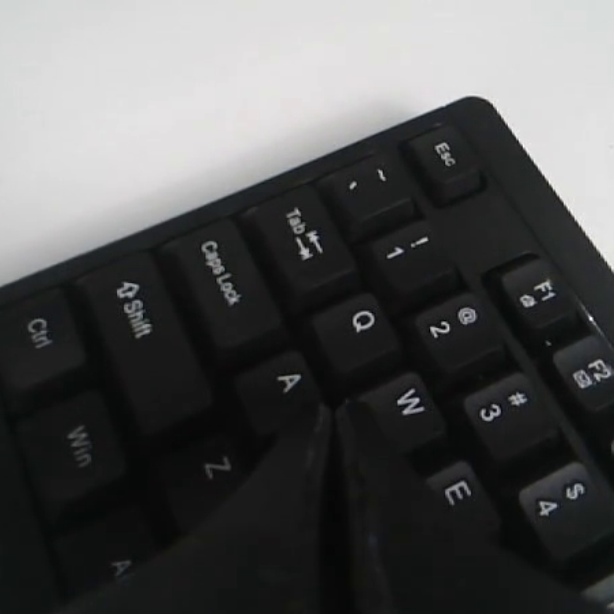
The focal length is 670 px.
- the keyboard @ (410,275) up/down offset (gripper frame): Up 29 mm
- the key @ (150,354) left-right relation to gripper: Left
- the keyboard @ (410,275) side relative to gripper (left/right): Right
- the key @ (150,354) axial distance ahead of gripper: 21 mm
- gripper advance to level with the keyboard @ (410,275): 33 mm
